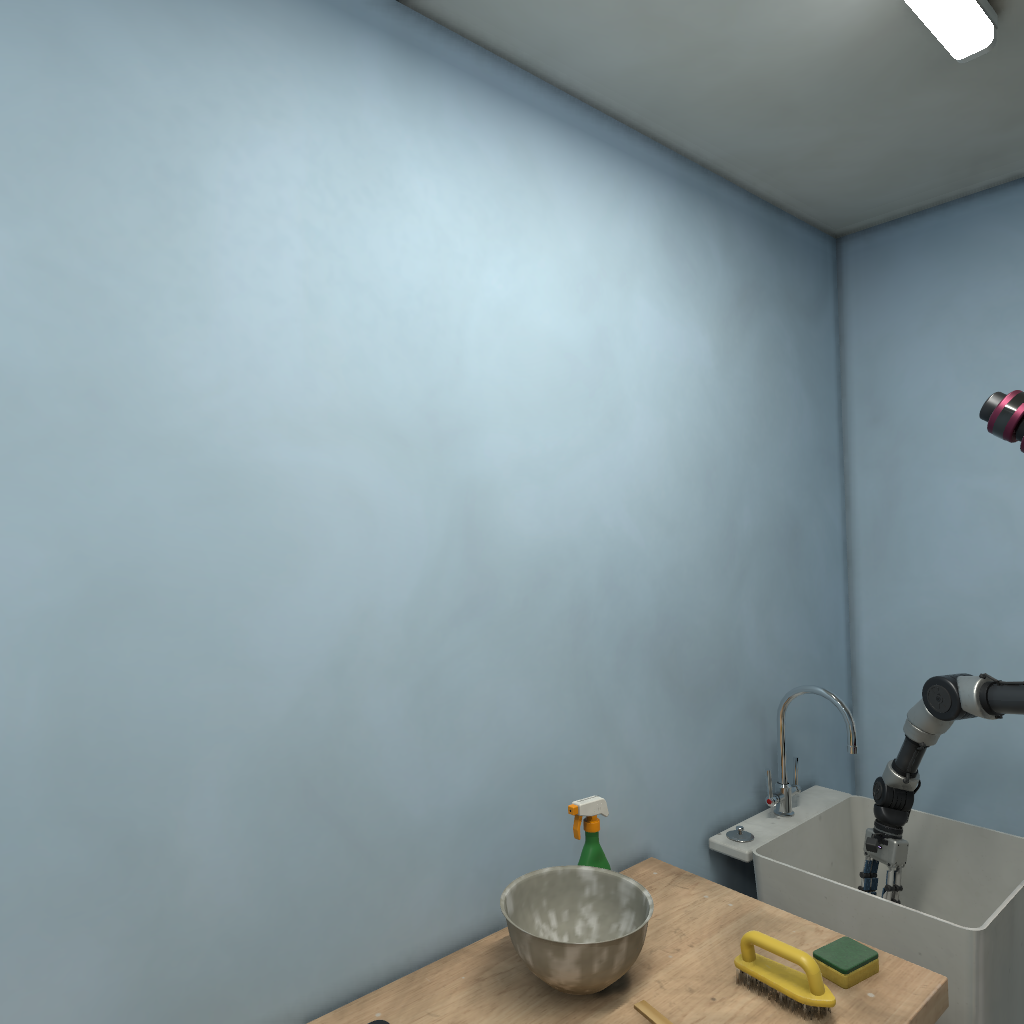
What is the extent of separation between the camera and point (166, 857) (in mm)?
999

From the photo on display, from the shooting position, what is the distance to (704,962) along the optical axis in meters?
1.252

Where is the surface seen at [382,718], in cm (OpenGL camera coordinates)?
(-22.1, -35.2, -122.8)

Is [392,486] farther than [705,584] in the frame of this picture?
No

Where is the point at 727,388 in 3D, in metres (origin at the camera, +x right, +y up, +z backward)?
(0.585, 0.335, -1.953)

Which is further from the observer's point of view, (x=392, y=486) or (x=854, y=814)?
(x=854, y=814)

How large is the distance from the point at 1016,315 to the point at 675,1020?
199.2cm

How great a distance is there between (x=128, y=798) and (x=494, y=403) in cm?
88.9

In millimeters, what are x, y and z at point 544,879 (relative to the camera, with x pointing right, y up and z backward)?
(60, -683, -1338)

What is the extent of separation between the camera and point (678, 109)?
1.655 meters

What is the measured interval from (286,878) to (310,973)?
163 mm

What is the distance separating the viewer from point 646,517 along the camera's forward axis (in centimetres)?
170.8

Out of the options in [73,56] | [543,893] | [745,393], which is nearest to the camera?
[73,56]

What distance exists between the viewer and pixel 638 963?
49.35 inches

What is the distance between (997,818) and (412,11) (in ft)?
8.159

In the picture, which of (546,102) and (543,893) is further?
(546,102)

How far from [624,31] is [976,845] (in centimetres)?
207.9

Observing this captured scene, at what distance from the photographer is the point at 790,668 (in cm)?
211.2

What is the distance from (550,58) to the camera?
1469mm

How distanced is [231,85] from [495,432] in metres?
0.708

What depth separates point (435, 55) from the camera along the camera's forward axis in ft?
4.446

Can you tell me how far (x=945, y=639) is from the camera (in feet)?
7.061

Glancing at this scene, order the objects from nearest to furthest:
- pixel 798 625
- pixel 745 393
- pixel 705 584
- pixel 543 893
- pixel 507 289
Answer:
pixel 543 893 < pixel 507 289 < pixel 705 584 < pixel 745 393 < pixel 798 625
